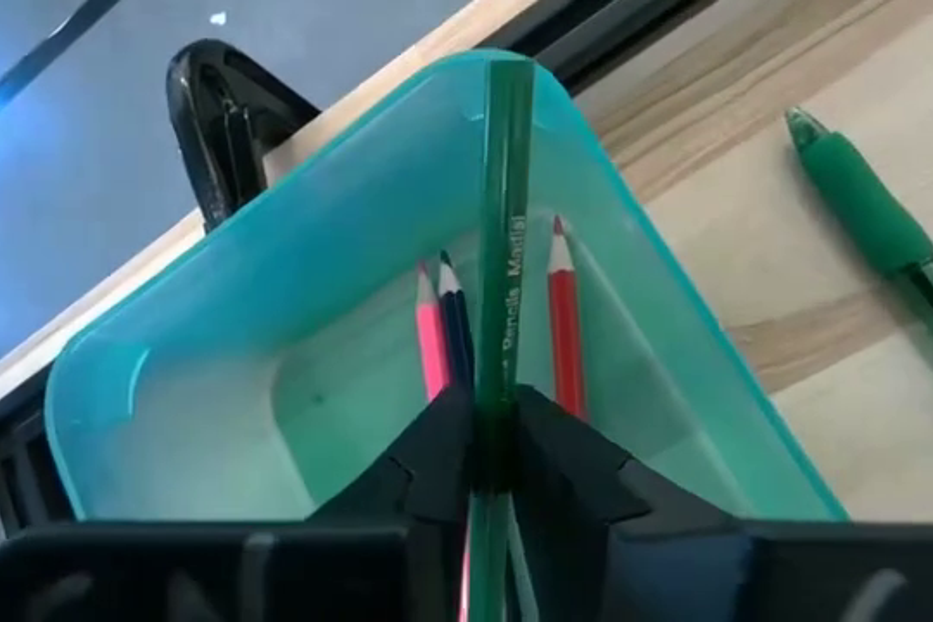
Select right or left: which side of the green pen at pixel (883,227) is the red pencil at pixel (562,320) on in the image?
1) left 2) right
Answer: 1
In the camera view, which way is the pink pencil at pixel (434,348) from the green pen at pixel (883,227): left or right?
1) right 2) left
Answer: 2
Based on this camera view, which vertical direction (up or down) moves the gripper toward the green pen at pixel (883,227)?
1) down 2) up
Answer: 2
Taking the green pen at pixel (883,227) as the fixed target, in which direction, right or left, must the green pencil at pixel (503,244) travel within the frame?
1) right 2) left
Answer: 1
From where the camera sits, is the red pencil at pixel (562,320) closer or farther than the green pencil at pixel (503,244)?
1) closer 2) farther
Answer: 2
